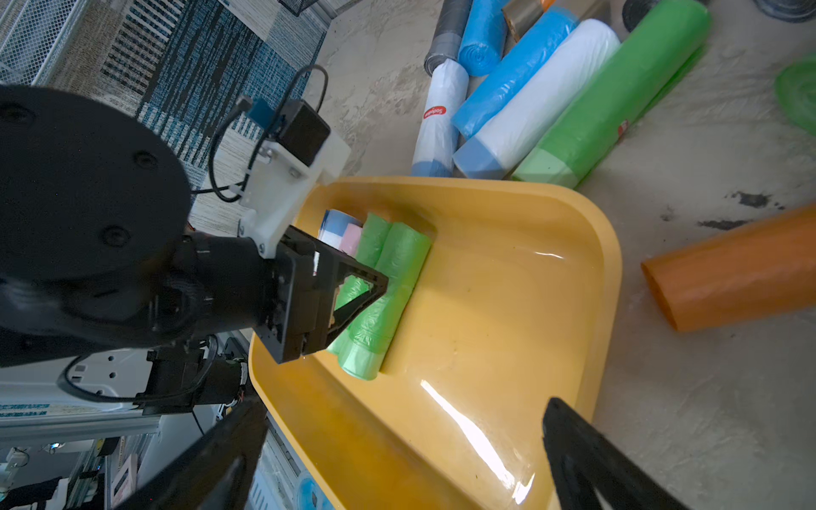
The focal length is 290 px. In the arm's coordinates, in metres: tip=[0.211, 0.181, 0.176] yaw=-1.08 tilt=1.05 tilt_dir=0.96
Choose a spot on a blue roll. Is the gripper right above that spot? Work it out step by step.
Blue roll: pixel (480, 50)
Going straight down, the gripper lands at: (540, 404)
Offset right in the image ~ 0.005 m (as if seen from straight overhead; perspective puts the point's pixel left of the landing spot)
Offset up in the image ~ 0.330 m
Image right, in the arm's axes = (cos(yaw), sin(yaw)) = (cos(-1.08), sin(-1.08)) = (0.471, -0.882)
Image up, in the arm's axes = (-sin(yaw), cos(yaw)) = (0.882, 0.471)
Move = offset right * image right + offset up * image up = 0.005 * (0.471, -0.882) + 0.330 * (0.882, 0.471) = (0.293, 0.151) m
Goal = tip + move = (0.211, 0.181) + (0.293, 0.151) = (0.504, 0.332) m
Length of the move = sqrt(0.293**2 + 0.151**2) = 0.330 m
Lined up (within 0.02 m)? 0.330 >= 0.02, so no
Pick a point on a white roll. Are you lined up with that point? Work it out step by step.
White roll: pixel (437, 139)
Going straight down, the gripper lands at: (540, 404)
Offset right in the image ~ -0.051 m
Offset up in the image ~ 0.239 m
Image right, in the arm's axes = (cos(yaw), sin(yaw)) = (cos(-1.08), sin(-1.08)) = (0.471, -0.882)
Image up, in the arm's axes = (-sin(yaw), cos(yaw)) = (0.882, 0.471)
Move = offset right * image right + offset up * image up = -0.051 * (0.471, -0.882) + 0.239 * (0.882, 0.471) = (0.187, 0.158) m
Goal = tip + move = (0.211, 0.181) + (0.187, 0.158) = (0.398, 0.339) m
Length of the move = sqrt(0.187**2 + 0.158**2) = 0.245 m
Lined up (within 0.02 m)? 0.245 >= 0.02, so no
